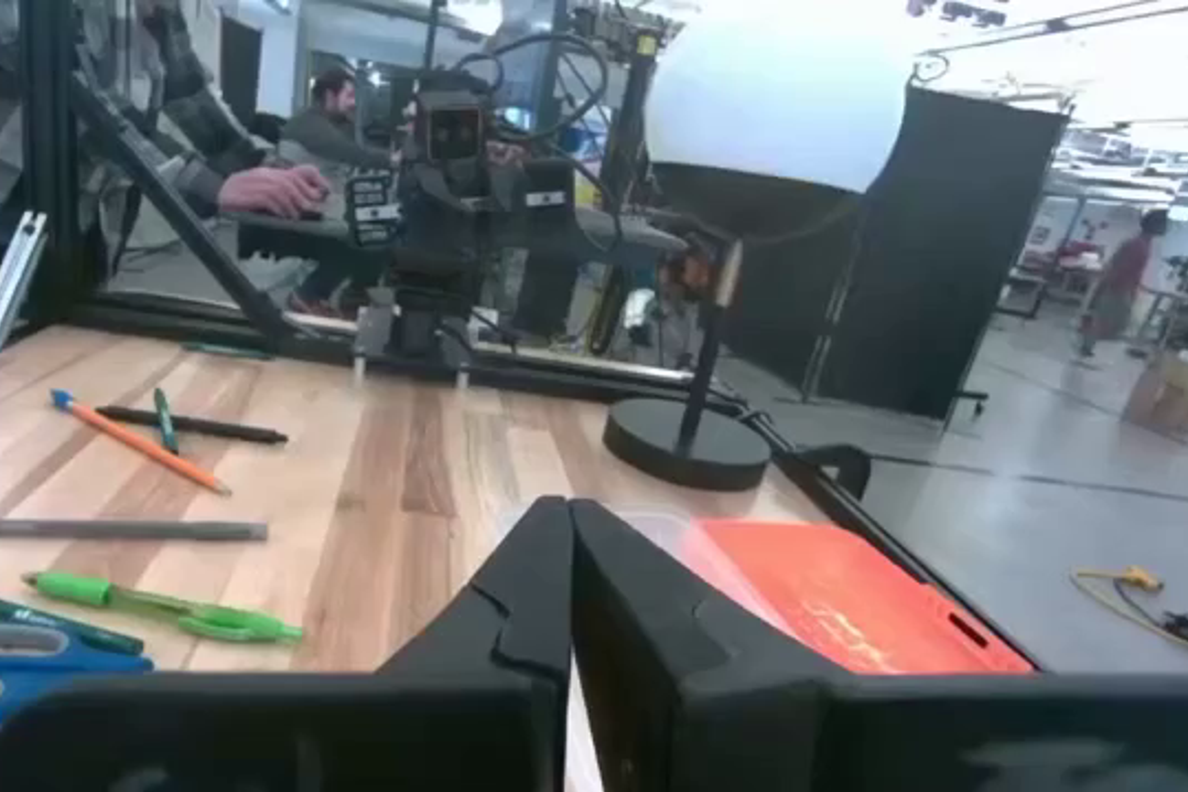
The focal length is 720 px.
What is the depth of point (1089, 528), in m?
3.129
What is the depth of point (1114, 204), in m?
4.058
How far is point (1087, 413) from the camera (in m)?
4.866
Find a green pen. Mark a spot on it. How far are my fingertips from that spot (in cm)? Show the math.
Where the fingertips would meet: pixel (566, 525), depth ≈ 10.9 cm
Green pen: pixel (228, 625), depth ≈ 34.3 cm
Ahead = object depth - fingertip depth = 34.3 - 10.9 = 23.4 cm
Right of the fingertips ≈ -14.0 cm
Down from the fingertips ≈ 8.8 cm
Total distance = √(ahead² + right² + down²) = √(23.4² + (-14.0)² + 8.8²) = 28.7 cm
